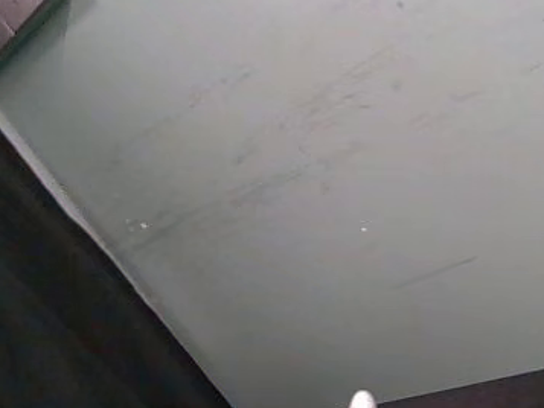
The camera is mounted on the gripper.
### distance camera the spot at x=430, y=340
31.2 inches

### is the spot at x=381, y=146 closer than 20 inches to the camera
no

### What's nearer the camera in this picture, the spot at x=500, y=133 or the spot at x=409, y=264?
the spot at x=500, y=133

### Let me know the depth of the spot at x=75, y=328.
37.5 inches

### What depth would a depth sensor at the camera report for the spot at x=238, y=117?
30.0 inches

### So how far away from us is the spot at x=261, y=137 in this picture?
30.0 inches

